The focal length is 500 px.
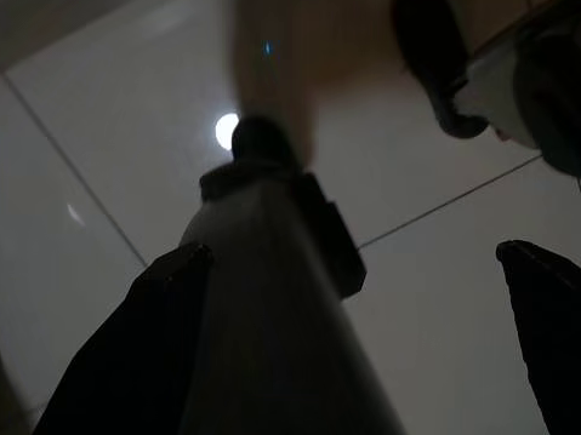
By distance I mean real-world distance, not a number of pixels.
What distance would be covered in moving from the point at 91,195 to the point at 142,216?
0.06 meters

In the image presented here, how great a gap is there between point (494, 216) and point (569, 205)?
4.04 inches

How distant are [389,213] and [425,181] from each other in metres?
0.06

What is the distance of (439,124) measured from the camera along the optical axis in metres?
0.56

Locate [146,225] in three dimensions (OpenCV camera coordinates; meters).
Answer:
(-0.175, 0.010, 0.616)

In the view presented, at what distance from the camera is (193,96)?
55.4 centimetres

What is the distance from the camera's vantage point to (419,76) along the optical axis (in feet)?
1.74

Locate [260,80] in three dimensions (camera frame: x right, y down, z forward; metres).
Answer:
(-0.033, -0.154, 0.549)

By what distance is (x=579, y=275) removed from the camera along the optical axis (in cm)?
8.8

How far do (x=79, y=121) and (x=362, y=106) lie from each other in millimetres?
319

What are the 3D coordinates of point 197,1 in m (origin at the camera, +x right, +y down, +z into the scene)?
(-0.097, -0.226, 0.511)

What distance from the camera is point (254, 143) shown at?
553 millimetres

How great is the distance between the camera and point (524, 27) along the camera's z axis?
26.2cm

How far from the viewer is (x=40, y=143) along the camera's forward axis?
0.57 meters

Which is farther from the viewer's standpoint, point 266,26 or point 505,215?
point 505,215

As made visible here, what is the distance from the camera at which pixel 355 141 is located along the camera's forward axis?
58.1 centimetres

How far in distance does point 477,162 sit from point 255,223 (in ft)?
1.60

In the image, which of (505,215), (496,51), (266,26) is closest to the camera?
(496,51)

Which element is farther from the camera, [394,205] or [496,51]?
[394,205]

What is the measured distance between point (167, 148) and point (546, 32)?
0.43 meters

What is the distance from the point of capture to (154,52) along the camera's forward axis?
53.3 centimetres

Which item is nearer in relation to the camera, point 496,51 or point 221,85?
point 496,51

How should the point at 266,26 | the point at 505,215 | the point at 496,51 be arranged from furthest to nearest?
the point at 505,215 > the point at 266,26 > the point at 496,51
